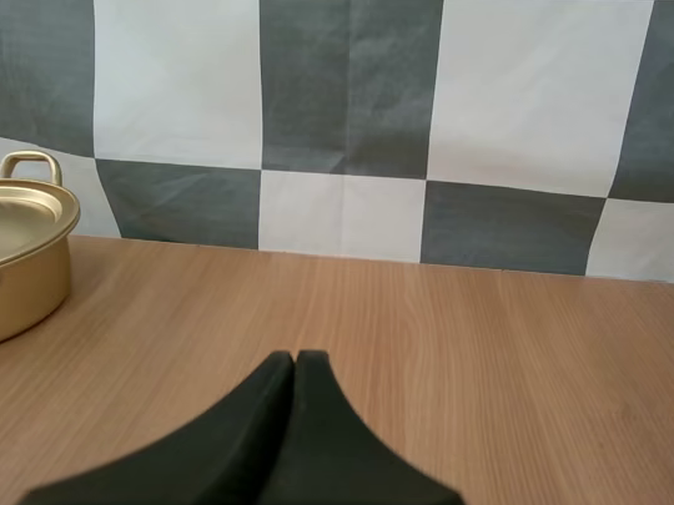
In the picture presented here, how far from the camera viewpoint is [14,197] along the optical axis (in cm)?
41.5

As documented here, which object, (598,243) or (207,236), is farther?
(207,236)

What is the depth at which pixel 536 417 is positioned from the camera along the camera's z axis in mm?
305

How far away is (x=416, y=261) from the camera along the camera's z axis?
470 mm

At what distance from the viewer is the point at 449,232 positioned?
0.46 meters

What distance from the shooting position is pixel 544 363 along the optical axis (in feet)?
1.14

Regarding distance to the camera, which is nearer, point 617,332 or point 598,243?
point 617,332

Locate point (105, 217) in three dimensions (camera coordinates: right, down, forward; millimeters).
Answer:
(-231, -35, 488)

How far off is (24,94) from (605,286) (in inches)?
22.80

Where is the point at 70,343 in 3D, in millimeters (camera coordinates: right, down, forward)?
(-188, 64, 348)

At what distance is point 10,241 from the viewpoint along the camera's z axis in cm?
34.2

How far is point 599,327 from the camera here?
0.39 metres

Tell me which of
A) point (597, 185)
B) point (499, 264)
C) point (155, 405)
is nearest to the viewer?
point (155, 405)

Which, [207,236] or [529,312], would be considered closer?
[529,312]

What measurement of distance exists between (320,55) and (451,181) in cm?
16.1

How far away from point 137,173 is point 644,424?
0.46 m

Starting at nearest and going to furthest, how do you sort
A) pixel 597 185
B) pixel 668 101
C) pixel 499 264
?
pixel 668 101, pixel 597 185, pixel 499 264

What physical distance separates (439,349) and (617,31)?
0.28m

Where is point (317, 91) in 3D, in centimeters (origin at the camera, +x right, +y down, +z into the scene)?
(-1.7, -14.4, 42.9)

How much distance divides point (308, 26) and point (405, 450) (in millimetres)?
340

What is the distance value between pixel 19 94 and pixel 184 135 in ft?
0.55

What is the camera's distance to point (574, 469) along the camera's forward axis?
0.891 feet

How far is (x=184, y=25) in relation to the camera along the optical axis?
0.42 metres
